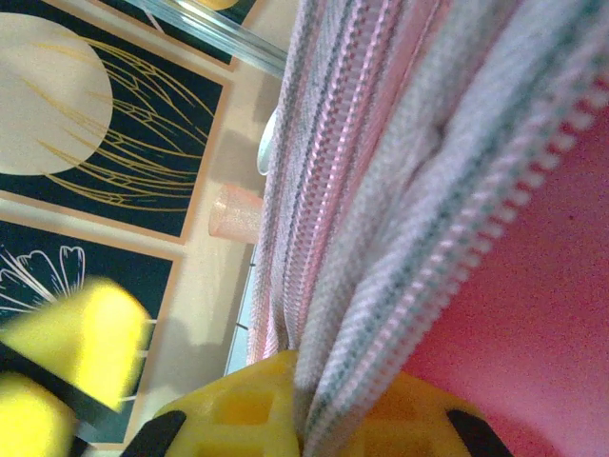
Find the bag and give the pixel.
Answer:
[409,190]

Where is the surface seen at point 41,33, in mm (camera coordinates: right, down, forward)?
(-413, -312, 586)

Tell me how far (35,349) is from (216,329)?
548 mm

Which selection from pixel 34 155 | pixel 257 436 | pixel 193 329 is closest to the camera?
pixel 257 436

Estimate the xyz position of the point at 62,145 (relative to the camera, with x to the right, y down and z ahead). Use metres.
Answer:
(-0.385, -0.139, 0.593)

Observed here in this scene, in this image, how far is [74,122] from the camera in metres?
0.60

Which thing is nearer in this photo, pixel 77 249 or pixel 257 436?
pixel 257 436

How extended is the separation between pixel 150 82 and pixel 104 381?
62.3 cm

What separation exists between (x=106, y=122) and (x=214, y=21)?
27.5cm

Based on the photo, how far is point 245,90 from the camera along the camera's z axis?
748 mm

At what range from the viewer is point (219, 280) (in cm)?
69.9

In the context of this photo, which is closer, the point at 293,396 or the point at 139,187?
the point at 293,396

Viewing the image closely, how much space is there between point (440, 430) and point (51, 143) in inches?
27.39

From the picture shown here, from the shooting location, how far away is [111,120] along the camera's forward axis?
629mm

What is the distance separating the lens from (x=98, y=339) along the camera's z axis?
15.9 cm

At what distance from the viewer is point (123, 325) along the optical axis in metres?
0.16

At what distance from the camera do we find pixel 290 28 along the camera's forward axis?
0.68 m

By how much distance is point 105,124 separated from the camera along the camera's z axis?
62.4cm
